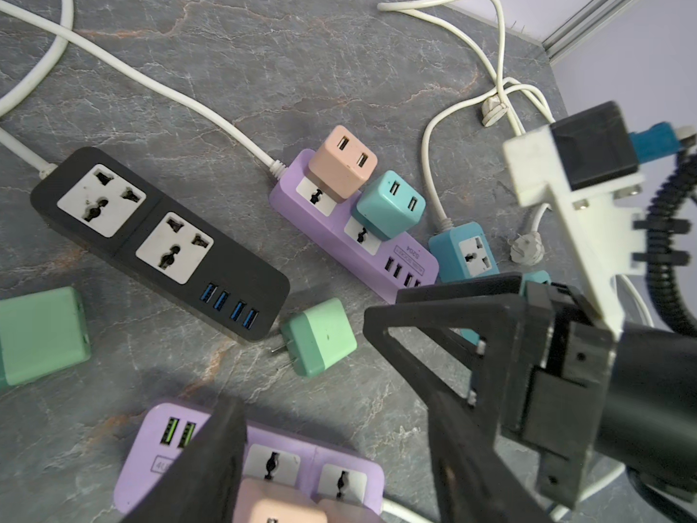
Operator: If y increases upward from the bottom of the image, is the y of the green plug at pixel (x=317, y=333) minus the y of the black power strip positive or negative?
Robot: negative
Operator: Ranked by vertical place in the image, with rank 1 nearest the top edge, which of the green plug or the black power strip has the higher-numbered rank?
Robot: the green plug
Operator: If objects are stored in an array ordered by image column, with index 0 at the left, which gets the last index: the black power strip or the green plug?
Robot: the green plug
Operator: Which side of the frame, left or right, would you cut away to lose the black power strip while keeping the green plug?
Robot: left
